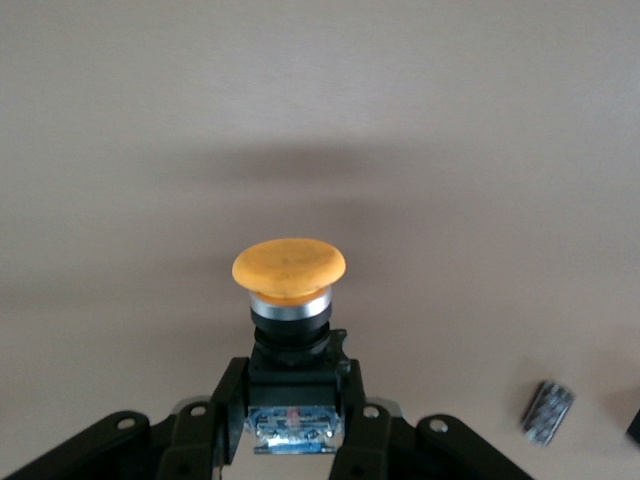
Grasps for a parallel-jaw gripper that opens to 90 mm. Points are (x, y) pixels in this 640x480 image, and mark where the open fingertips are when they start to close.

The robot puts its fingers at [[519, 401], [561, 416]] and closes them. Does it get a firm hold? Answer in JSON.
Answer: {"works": true}

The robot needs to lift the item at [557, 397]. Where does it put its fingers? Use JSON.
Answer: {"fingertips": [[531, 391], [573, 388]]}

